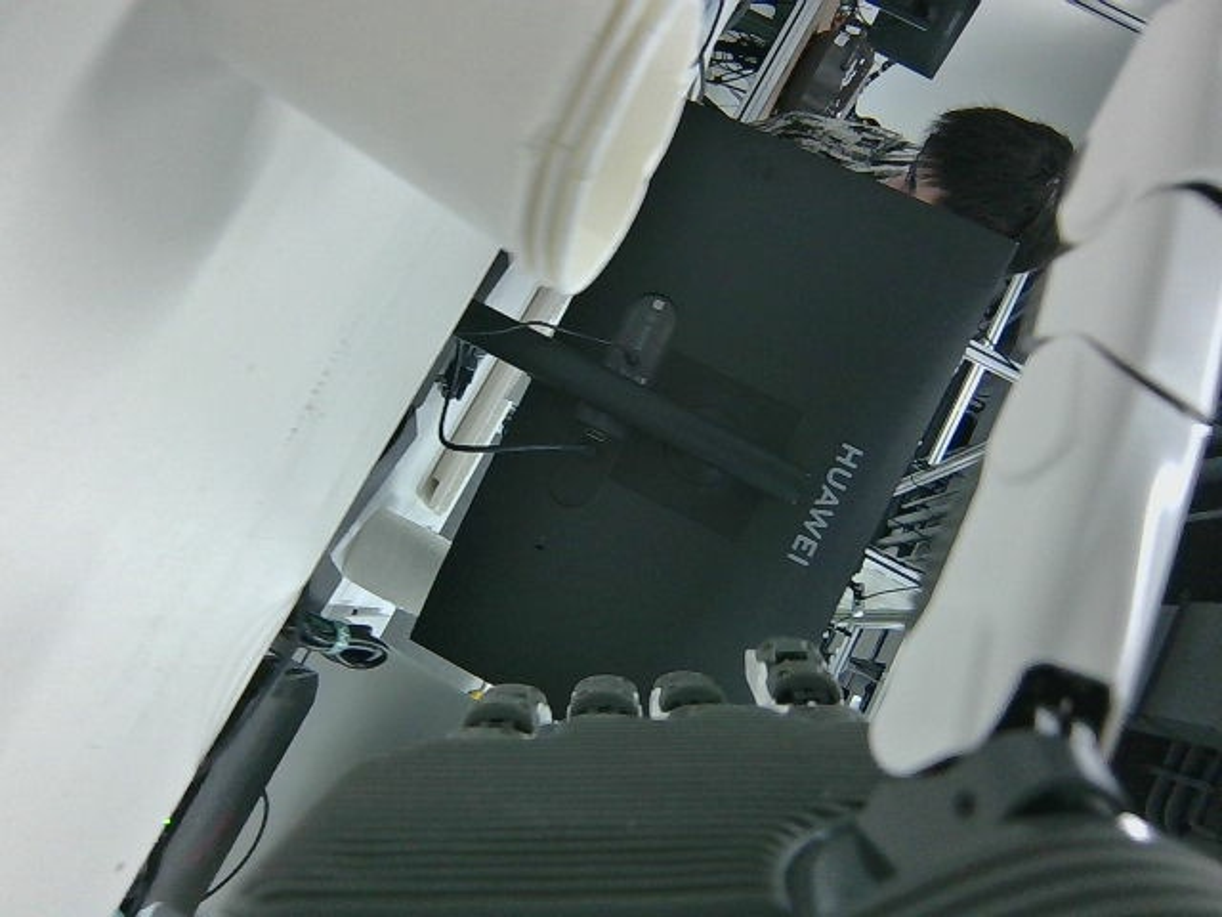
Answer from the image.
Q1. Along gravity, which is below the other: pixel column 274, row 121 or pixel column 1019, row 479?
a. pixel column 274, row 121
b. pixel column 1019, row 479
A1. a

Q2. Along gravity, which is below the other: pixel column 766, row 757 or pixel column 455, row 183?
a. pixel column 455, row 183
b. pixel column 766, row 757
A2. a

